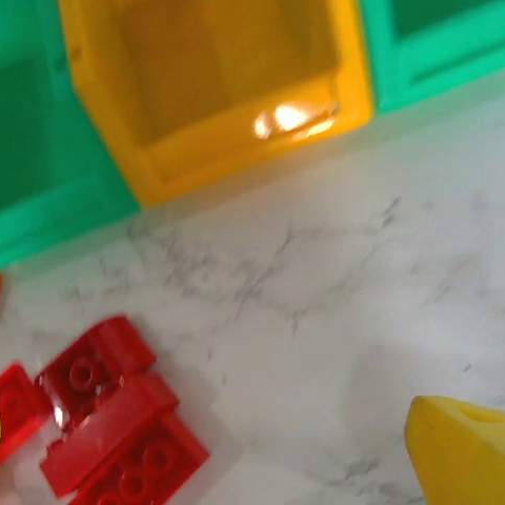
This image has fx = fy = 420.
- Seen from the camera, to align the gripper with the small red studded plastic brick near (23, 405), should I move the gripper right or left?
[a] left
[b] right
- [a] left
- Suppose the left side of the image were blacked out. Would the small red studded plastic brick near (23, 405) be hidden?
[a] yes
[b] no
- [a] yes
